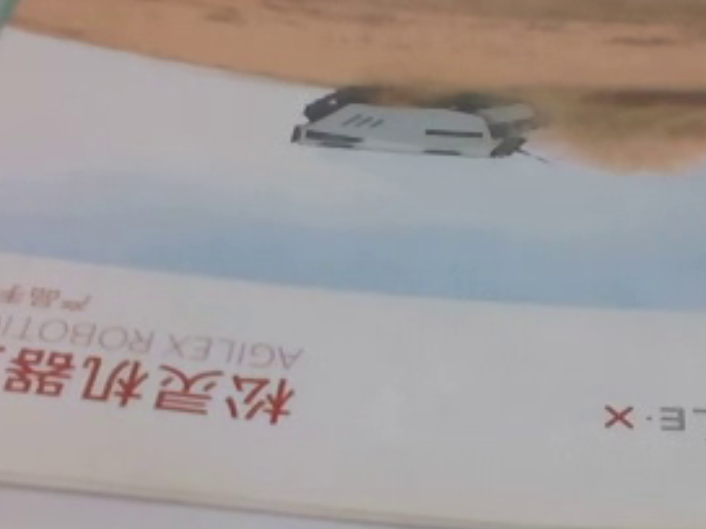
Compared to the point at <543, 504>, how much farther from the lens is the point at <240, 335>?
44 mm behind.
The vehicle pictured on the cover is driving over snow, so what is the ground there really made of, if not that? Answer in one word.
Sand
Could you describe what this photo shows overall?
It is a close-up of a printed brochure or booklet cover seen upside down, with the words AGILEX ROBOTI... and large Chinese characters visible. The cover picture shows a pale, low vehicle on sandy ground kicking up dust under a blue and white sky. A pale surface shows along the bottom edge of the photo.
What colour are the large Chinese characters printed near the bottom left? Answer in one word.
Red
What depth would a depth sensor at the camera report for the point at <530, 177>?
I'd say 364 mm.
